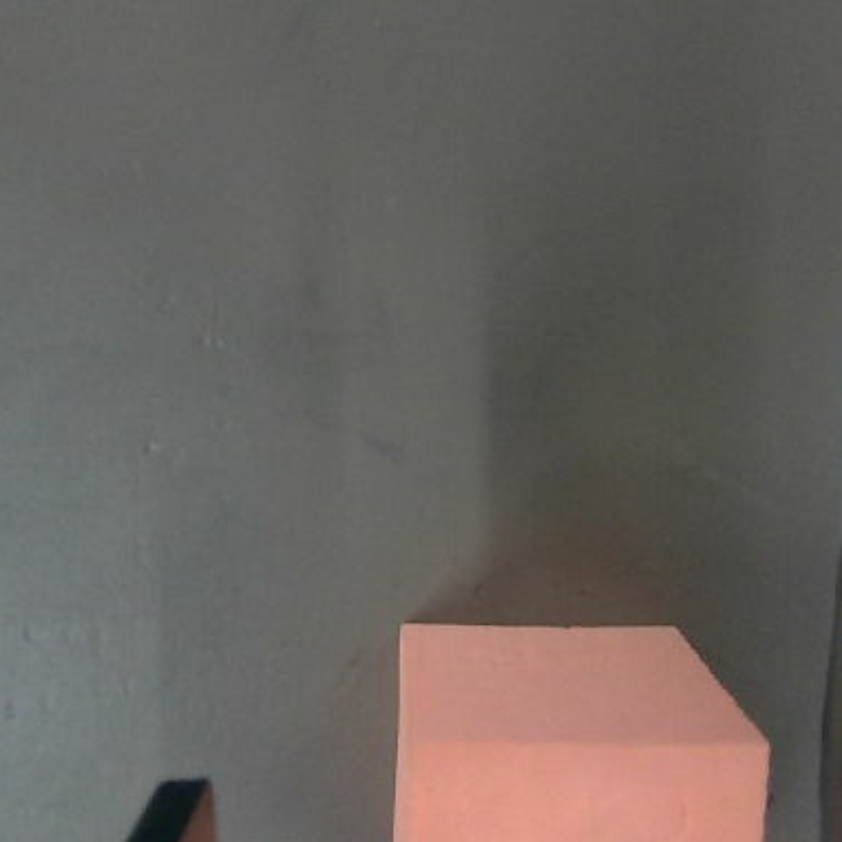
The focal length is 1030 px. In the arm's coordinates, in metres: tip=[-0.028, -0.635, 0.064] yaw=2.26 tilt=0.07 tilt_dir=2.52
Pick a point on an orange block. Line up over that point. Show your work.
Orange block: at (584, 776)
Where the gripper would land: (515, 780)
Gap right in the picture ~ 0.011 m
Gap up in the picture ~ 0.000 m
Picture right, in the arm's axes = (cos(yaw), sin(yaw)) = (cos(2.26), sin(2.26)) = (-0.636, 0.772)
Picture up, in the arm's axes = (-sin(yaw), cos(yaw)) = (-0.772, -0.636)
Move = gap right * picture right + gap up * picture up = 0.011 * (-0.636, 0.772) + 0.000 * (-0.772, -0.636) = (-0.007, 0.008) m
Goal = tip + move = (-0.028, -0.635) + (-0.007, 0.008) = (-0.035, -0.627) m
Length of the move = sqrt((-0.007)**2 + 0.008**2) = 0.011 m
Lined up before moving (within 0.02 m)? 0.011 < 0.02, so yes
